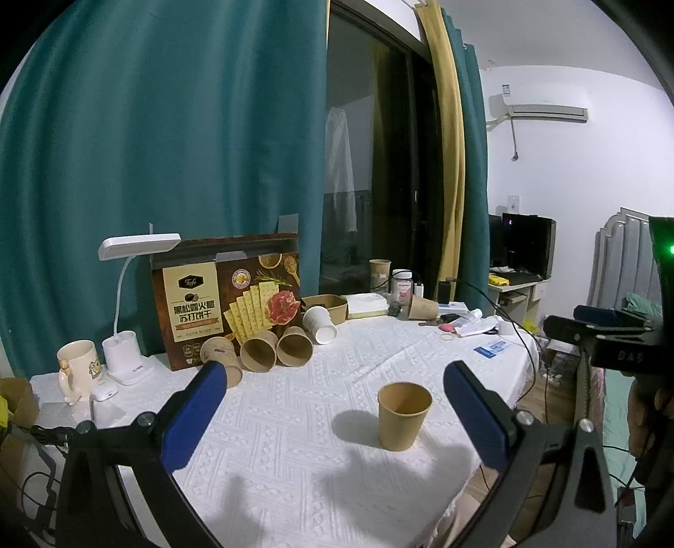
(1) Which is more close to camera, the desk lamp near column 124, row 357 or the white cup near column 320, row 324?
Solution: desk lamp
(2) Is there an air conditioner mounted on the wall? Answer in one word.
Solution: Yes
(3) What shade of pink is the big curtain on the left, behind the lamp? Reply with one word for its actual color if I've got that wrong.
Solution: Teal
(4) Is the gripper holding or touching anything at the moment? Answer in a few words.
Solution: No, nothing
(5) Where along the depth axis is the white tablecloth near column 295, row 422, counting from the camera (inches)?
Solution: 14.0
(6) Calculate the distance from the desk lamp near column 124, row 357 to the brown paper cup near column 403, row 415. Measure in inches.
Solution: 20.9
